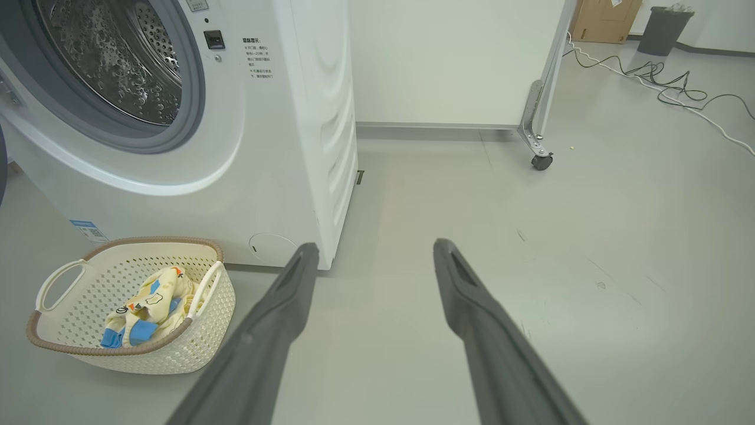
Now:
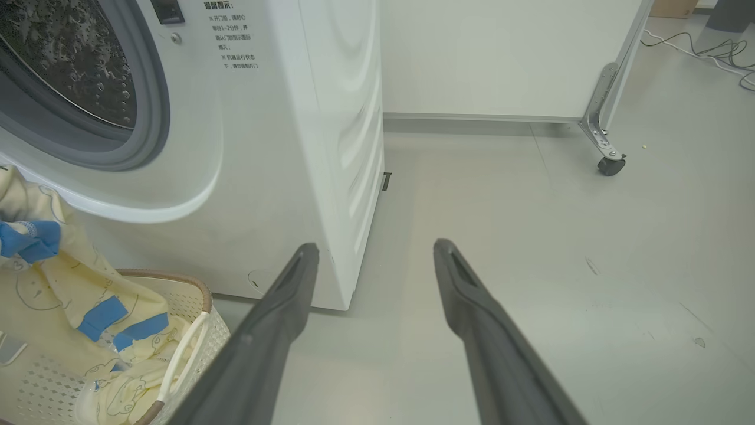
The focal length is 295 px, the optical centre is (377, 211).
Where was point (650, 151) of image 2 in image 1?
[576, 152]
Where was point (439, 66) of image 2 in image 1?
[401, 83]
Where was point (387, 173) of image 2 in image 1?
[360, 171]
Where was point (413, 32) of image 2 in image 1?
[379, 56]
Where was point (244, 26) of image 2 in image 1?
[266, 53]
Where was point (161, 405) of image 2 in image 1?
[189, 323]
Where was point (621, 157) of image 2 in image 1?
[549, 154]
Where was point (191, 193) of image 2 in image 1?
[210, 171]
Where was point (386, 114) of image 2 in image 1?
[359, 123]
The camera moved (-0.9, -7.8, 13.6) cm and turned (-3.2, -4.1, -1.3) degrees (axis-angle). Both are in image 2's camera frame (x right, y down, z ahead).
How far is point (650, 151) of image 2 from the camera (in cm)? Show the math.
Same point in image 1: (576, 152)
Lens distortion: too large to triangulate
Depth ≈ 81.7 cm
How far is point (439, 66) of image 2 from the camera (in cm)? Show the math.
Same point in image 1: (401, 83)
Lens distortion: small
Without the rotation = (401, 83) rotated by (3.2, 4.1, 1.3) degrees = (427, 62)
Parallax in x = 427 − 439 = -12 px
Pixels from centre = 427 − 377 = 50 px
Depth = (focal length × move right − pixels from centre × move ahead) / parallax = (295 × (-0.9) − 50 × 13.6) / (-12) = (-265.5 − 680) / (-12) = -945.5 / (-12) = 78.8 cm
